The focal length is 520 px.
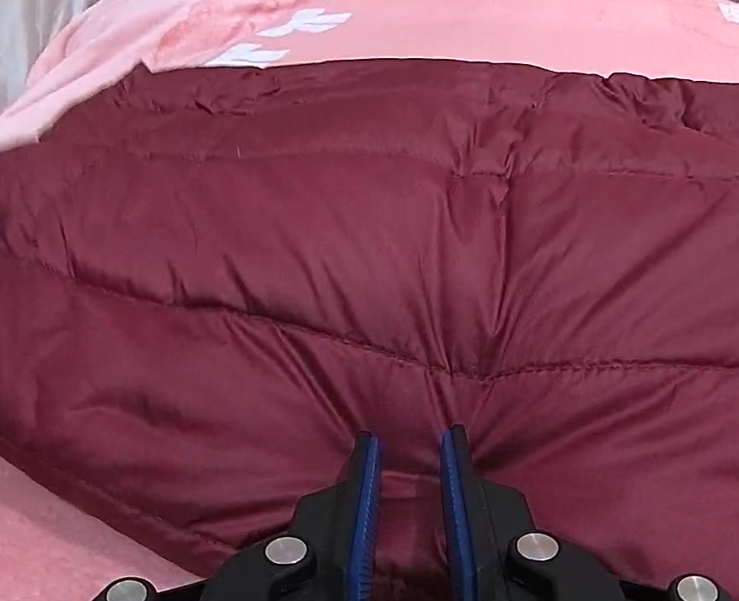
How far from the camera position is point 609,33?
44.2 cm

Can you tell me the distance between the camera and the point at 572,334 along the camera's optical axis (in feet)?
0.40

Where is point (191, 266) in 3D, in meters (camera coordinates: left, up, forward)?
(0.056, 0.011, 0.158)

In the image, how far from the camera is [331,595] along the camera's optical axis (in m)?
0.07

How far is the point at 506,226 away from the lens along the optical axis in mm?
144

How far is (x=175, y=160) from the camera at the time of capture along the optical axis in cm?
19.9

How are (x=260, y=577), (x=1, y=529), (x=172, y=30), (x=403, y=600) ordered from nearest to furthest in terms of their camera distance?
(x=260, y=577) < (x=403, y=600) < (x=1, y=529) < (x=172, y=30)

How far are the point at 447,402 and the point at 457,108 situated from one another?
12.2 cm

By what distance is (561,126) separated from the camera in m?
0.18

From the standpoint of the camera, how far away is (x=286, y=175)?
17.5 centimetres

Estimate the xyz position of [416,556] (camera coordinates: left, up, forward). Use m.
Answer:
(-0.010, -0.056, 0.104)

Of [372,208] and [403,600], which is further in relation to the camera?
[372,208]

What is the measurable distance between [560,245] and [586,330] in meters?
0.03

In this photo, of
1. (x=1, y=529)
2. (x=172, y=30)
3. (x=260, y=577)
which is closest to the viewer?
(x=260, y=577)

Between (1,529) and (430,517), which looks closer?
(430,517)

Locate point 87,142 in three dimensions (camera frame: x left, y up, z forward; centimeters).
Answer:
(14.3, 8.0, 22.8)

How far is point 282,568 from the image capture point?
0.07 metres

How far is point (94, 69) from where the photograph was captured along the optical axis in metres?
0.56

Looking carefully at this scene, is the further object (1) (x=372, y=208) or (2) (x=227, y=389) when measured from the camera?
(1) (x=372, y=208)

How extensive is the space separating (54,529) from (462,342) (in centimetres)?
13.9

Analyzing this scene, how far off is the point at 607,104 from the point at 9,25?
0.78m

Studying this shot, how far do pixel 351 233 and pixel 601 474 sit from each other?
9.3 cm

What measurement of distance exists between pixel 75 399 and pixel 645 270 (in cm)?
16.9
